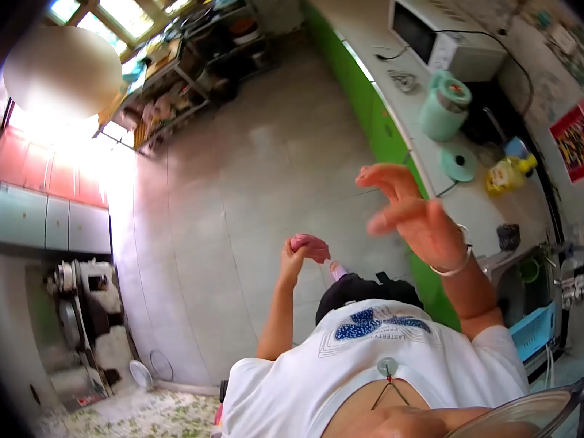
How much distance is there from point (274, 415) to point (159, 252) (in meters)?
2.100

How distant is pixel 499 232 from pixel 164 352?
2690 mm

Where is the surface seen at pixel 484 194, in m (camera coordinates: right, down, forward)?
(0.661, -0.101, 0.566)

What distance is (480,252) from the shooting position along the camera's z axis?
1.790 feet

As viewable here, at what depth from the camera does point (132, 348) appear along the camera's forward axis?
5.920 feet

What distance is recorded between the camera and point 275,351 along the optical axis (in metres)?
0.390

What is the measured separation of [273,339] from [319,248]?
0.265 m

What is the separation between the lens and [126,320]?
6.212 ft

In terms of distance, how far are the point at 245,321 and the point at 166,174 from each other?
1611 millimetres

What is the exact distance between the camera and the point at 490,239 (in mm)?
536

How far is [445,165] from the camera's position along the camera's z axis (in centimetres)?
61.3

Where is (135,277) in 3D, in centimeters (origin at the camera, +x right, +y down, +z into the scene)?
(-169.7, 58.4, 193.6)

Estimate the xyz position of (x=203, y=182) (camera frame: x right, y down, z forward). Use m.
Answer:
(-0.789, -0.325, 1.875)

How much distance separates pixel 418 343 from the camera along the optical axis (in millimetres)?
226

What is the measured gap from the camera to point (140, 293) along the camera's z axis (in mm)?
1885

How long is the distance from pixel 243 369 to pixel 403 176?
366mm

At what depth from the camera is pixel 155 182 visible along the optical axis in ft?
6.830
